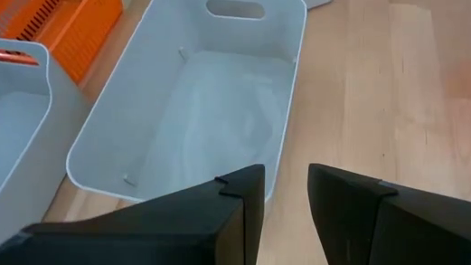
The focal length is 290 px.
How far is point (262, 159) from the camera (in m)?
0.270
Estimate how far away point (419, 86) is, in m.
0.296
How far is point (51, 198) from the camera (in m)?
0.254
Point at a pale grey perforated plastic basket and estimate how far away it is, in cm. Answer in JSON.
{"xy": [186, 122], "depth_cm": 29.6}
